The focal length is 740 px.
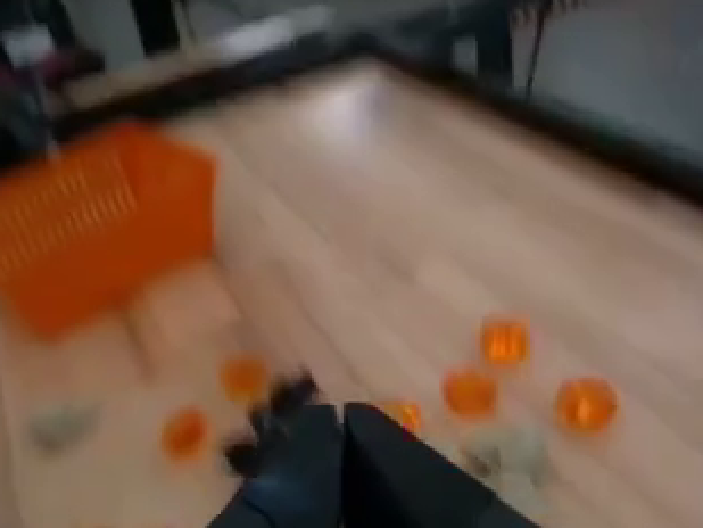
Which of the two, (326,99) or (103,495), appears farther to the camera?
(326,99)

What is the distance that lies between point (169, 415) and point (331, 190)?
22.2 cm

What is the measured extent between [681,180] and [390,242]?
0.545 feet

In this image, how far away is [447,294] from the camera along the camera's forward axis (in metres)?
0.40

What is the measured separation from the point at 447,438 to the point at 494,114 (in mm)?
329

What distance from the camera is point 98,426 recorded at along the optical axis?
342 mm

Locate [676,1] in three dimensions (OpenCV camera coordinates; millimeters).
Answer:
(1308, -1064, 3251)

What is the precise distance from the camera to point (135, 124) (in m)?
0.67

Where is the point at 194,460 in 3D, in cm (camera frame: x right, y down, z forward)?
(-7.0, 8.7, 31.7)

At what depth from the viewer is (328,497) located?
0.07 meters

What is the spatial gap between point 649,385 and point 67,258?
11.55 inches

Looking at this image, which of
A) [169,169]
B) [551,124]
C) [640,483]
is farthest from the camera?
[551,124]

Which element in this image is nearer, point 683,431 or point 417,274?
point 683,431

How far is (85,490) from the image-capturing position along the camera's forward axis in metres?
0.31

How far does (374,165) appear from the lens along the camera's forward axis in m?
0.54

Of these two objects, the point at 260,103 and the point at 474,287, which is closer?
the point at 474,287

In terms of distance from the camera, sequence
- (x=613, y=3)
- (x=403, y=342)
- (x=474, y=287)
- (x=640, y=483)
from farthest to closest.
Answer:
(x=613, y=3) > (x=474, y=287) > (x=403, y=342) > (x=640, y=483)

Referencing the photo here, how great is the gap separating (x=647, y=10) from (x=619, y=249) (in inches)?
124.87

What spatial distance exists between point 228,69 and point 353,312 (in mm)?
404

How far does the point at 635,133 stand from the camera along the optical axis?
1.602 feet

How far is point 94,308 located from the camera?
41.9 cm

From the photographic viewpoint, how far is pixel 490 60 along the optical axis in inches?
26.80

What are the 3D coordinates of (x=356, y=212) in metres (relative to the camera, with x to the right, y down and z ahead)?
(0.001, -0.032, 0.484)
